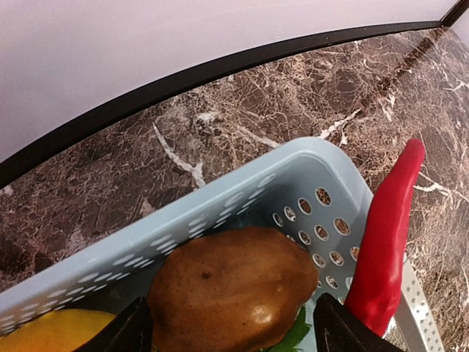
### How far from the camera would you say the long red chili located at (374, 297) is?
It's roughly 65 millimetres from the lens.

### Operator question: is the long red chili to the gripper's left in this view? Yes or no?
No.

